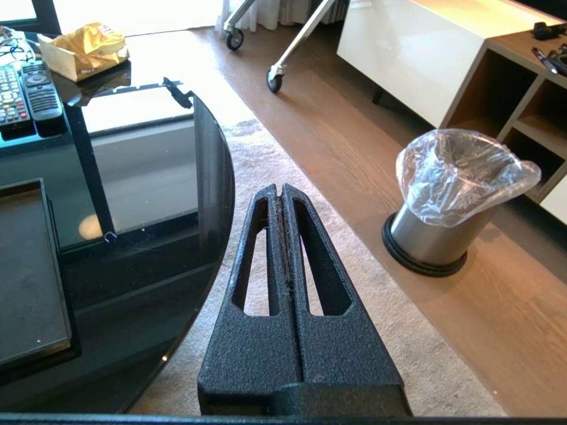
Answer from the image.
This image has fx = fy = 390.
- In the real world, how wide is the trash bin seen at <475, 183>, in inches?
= 10.4
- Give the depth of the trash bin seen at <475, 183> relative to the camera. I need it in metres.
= 0.796
